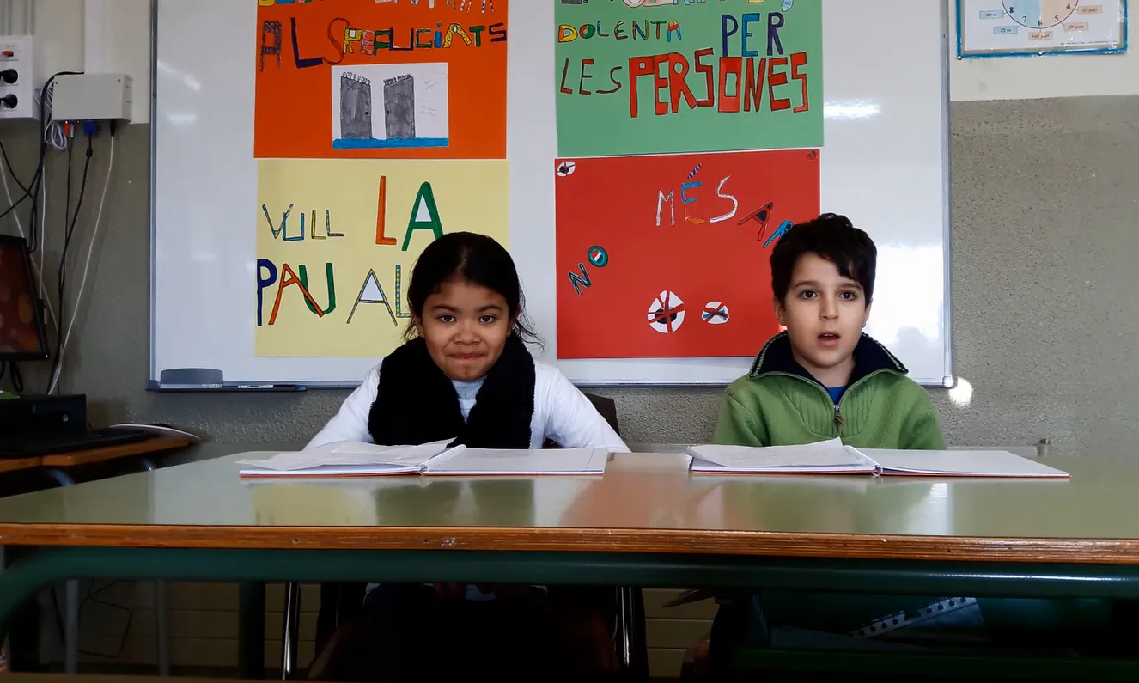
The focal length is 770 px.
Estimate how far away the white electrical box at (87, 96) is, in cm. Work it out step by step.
Edges: (51, 96), (132, 96)
True size ≈ 22.5 cm
Size in pixels = 132 - 51 = 81 px
Depth = focal length * true size / size in pixels = 770 * 22.5 / 81 = 213.9 cm
